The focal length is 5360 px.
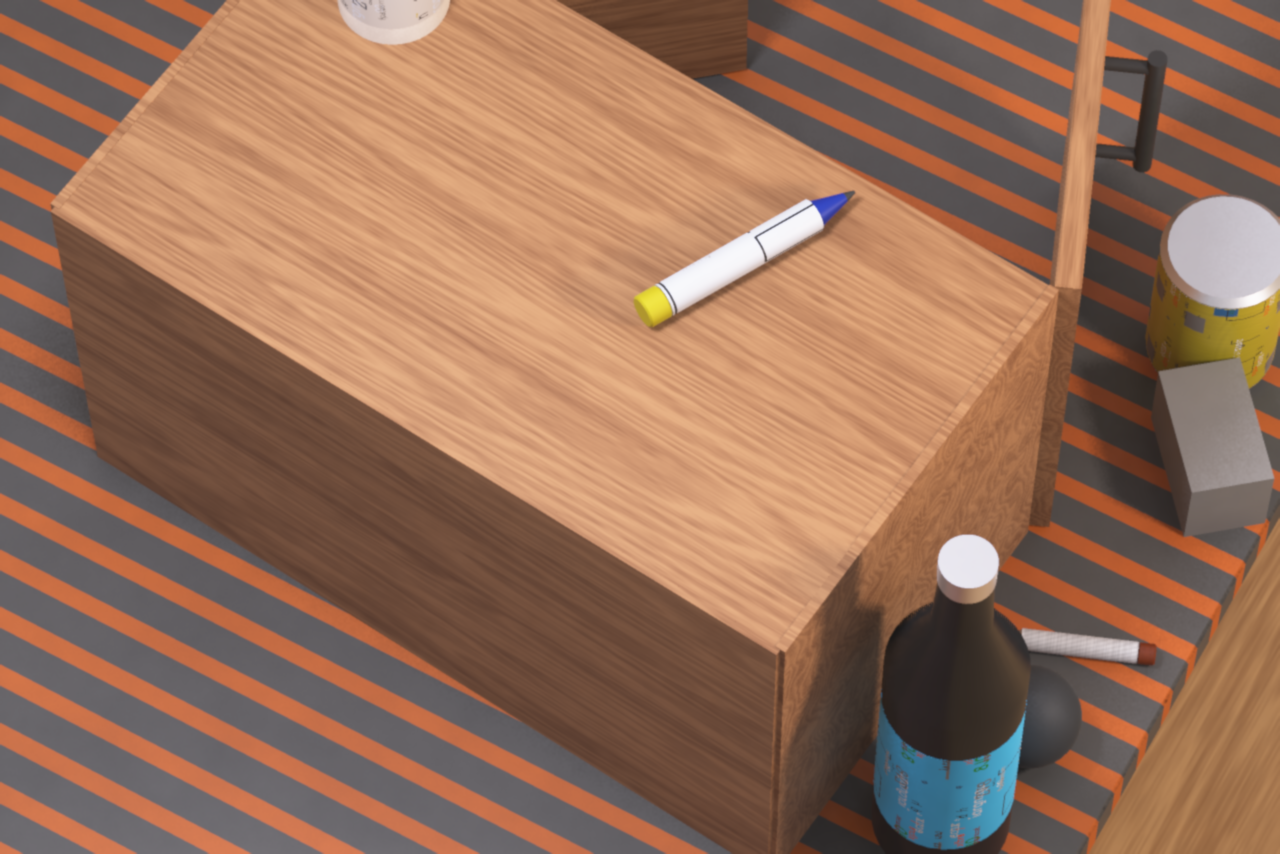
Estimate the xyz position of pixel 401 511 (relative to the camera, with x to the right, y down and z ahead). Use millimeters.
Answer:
(-126, 45, 2828)

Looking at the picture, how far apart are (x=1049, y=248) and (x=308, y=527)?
481 millimetres

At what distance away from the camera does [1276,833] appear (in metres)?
3.719

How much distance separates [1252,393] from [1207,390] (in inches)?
2.66

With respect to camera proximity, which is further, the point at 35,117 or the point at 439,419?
the point at 35,117

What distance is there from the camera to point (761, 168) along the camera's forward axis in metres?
2.815

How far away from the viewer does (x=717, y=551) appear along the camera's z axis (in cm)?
270.5

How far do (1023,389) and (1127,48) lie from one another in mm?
409

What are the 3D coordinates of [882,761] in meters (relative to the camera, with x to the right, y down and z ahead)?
(0.128, 0.177, 2.836)

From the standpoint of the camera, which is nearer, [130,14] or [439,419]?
[439,419]

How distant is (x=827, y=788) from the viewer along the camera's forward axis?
291.4 cm

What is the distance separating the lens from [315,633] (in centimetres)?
298.3

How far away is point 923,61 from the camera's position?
3.165 meters

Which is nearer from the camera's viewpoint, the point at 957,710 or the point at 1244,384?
the point at 957,710

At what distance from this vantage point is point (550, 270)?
2785mm

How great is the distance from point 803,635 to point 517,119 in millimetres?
335

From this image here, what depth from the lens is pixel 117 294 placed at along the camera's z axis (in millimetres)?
2835
